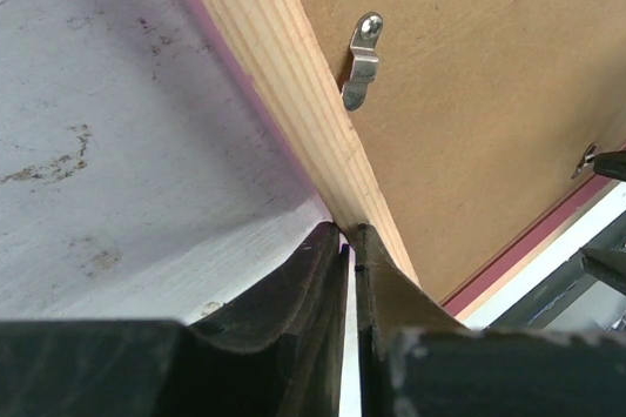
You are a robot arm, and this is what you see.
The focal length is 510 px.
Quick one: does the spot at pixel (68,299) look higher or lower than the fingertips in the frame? Lower
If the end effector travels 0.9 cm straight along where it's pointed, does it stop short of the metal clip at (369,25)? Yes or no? Yes
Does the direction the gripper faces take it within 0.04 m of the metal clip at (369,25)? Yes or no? No
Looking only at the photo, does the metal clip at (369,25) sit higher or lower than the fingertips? Higher
